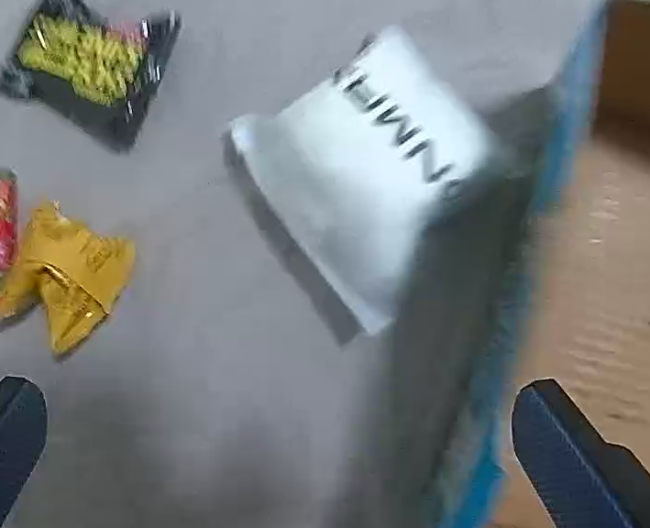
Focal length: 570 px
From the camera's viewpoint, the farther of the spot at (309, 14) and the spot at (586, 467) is the spot at (309, 14).
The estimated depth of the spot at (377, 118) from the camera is 252 mm.
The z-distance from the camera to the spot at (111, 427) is 294 mm.
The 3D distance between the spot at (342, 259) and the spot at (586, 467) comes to 187 mm.
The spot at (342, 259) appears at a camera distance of 264 mm.
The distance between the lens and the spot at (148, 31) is 307 mm.
